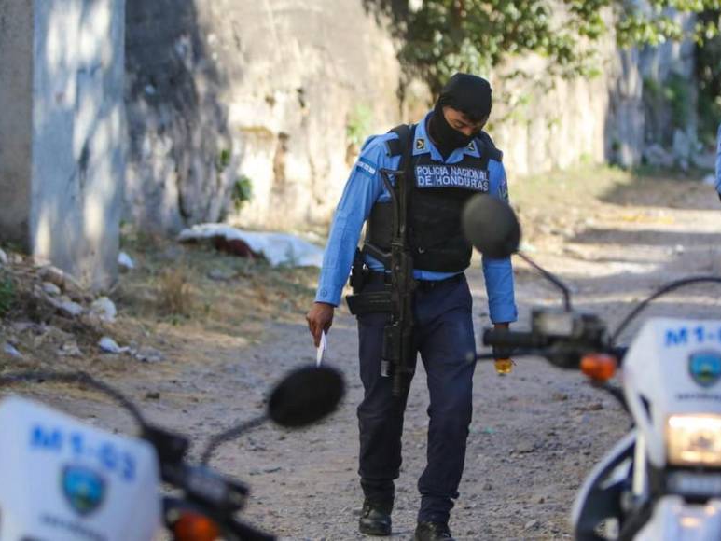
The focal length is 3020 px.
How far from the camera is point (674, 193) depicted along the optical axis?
55.3 metres

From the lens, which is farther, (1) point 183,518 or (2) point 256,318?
(2) point 256,318

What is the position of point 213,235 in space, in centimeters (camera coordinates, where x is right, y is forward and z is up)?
(-139, 2858, 33)

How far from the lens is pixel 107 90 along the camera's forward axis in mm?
22976

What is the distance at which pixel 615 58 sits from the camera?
5976 cm

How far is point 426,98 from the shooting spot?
40.8 metres

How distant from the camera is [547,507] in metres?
13.7

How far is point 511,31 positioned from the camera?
4127 cm

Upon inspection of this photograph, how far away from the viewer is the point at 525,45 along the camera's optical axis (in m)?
41.4

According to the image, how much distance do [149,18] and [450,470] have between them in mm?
17786

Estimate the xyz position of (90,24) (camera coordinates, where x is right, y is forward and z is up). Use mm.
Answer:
(-1984, 22148, 1802)

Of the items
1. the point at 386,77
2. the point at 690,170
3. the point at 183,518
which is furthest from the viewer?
the point at 690,170

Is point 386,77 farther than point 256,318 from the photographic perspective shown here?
Yes

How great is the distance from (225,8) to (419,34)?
9.92 meters

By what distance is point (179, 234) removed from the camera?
29.0m

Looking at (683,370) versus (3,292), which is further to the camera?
(3,292)

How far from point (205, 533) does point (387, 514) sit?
6.52 metres

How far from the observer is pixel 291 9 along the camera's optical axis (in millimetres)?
33441

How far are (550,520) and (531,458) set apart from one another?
287 cm

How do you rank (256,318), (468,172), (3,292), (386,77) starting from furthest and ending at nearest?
(386,77)
(256,318)
(3,292)
(468,172)

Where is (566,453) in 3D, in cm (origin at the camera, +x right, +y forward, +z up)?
(110, 1609, -98)

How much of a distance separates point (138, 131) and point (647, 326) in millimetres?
21936

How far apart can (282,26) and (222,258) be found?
6.06 metres
